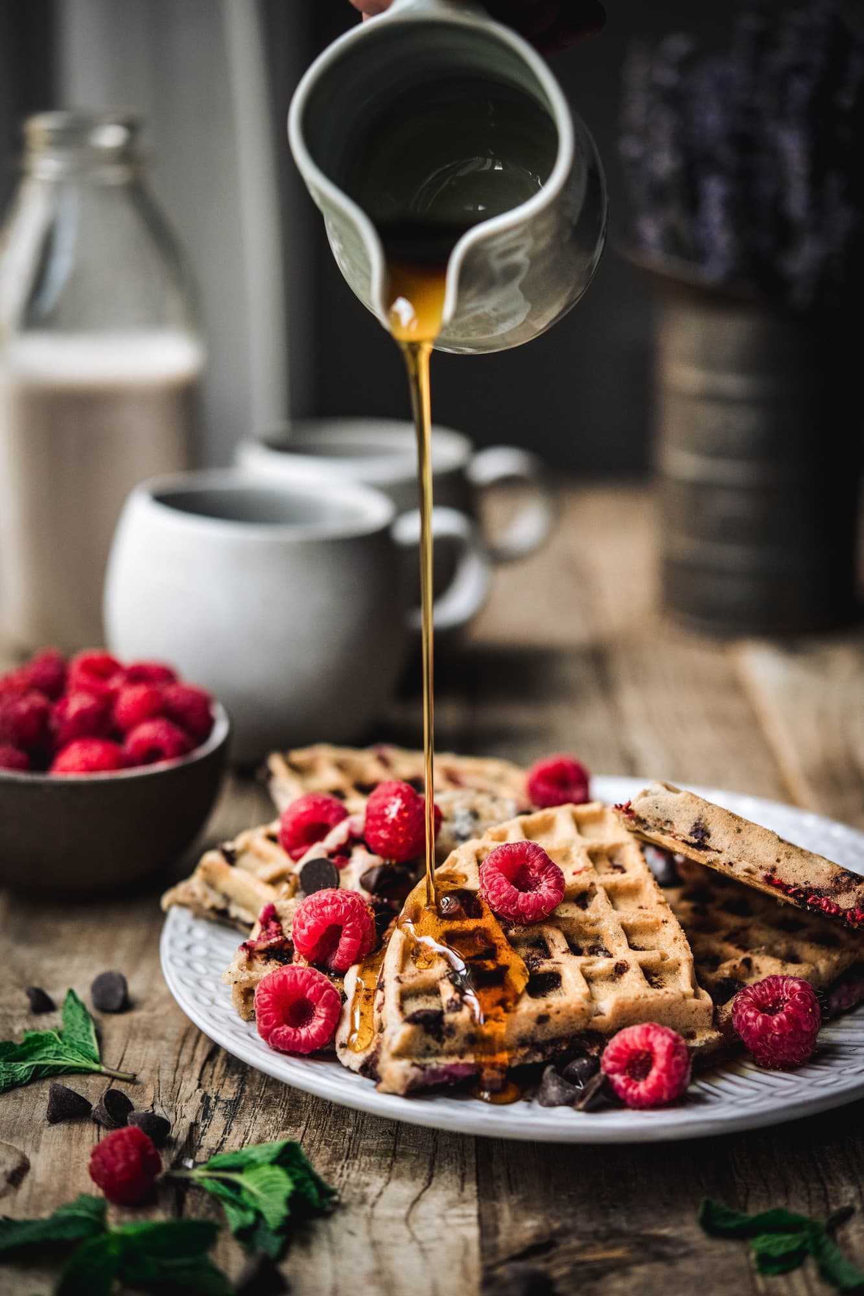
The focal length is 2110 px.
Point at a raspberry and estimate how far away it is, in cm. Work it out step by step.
Pixel: (646, 1064)
Endpoints: (603, 1050), (689, 1079)
Size in pixels = √((689 − 603)² + (1079 − 1050)²) = 91 px
Actual size ≈ 2.1 cm
Distance = focal length × actual size / size in pixels = 2110 × 2.1 / 91 = 48.7 cm
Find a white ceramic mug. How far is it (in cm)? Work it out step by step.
Pixel: (278, 597)
Endpoints: (109, 571), (462, 623)
Size in pixels = √((462 − 109)² + (623 − 571)²) = 357 px
Actual size ≈ 12.2 cm
Distance = focal length × actual size / size in pixels = 2110 × 12.2 / 357 = 72.1 cm
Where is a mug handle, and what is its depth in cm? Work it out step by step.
Pixel: (465, 571)
Endpoints: (433, 508), (466, 623)
Size in pixels = √((466 − 433)² + (623 − 508)²) = 120 px
Actual size ≈ 4.6 cm
Distance = focal length × actual size / size in pixels = 2110 × 4.6 / 120 = 80.9 cm
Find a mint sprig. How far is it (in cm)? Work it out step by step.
Pixel: (262, 1192)
Endpoints: (170, 1170), (327, 1208)
Size in pixels = √((327 − 170)² + (1208 − 1170)²) = 162 px
Actual size ≈ 3.7 cm
Distance = focal length × actual size / size in pixels = 2110 × 3.7 / 162 = 48.2 cm
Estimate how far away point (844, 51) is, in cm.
80.3
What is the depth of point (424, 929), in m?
0.52
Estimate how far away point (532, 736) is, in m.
0.78
